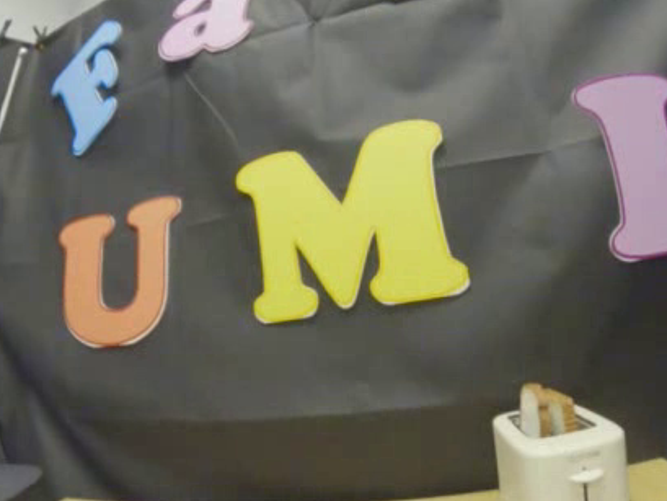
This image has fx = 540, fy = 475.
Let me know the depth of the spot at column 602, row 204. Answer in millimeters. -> Around 683 mm.
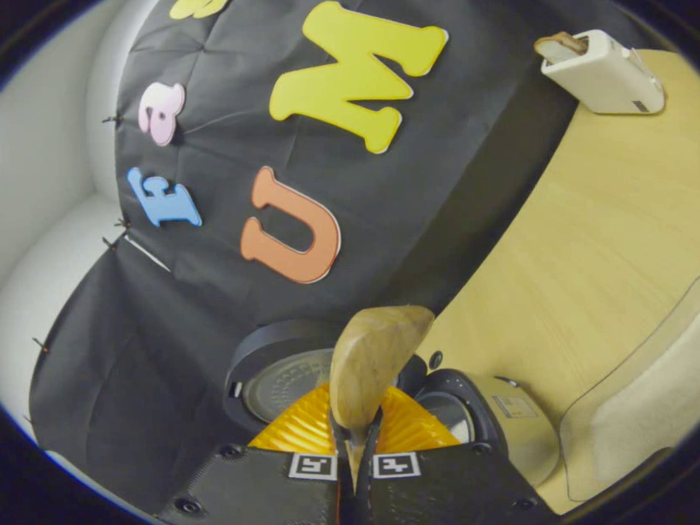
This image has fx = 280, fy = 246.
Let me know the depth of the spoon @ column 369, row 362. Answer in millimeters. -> Around 99 mm.
